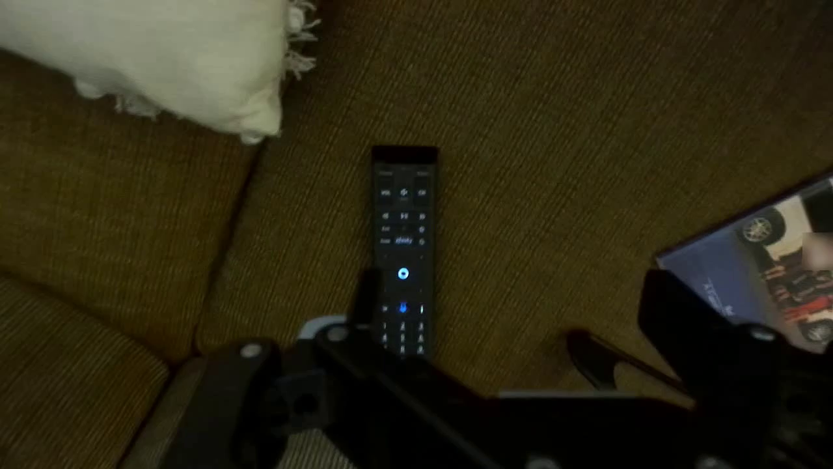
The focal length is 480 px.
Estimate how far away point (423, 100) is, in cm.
32.6
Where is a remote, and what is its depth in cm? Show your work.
Pixel: (404, 253)
Endpoints: (372, 251), (434, 252)
Apparent span = √((434 − 372)² + (252 − 251)²) = 62 px
Real span ≈ 4.5 cm
Distance from the camera = focal length × real span / apparent span = 480 × 4.5 / 62 = 34.8 cm
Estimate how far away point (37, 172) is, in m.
0.319
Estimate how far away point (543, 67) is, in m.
0.317
